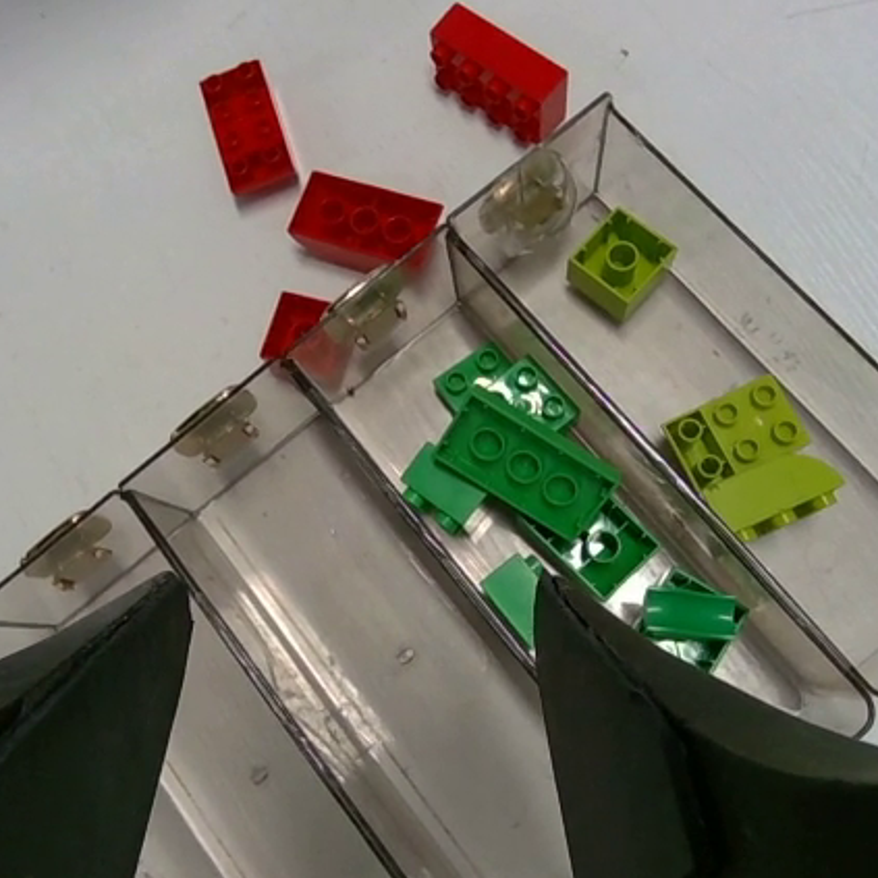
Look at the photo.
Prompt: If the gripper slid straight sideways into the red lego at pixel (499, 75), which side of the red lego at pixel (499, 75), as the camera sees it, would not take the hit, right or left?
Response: right

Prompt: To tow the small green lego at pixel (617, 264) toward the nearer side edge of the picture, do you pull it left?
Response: no

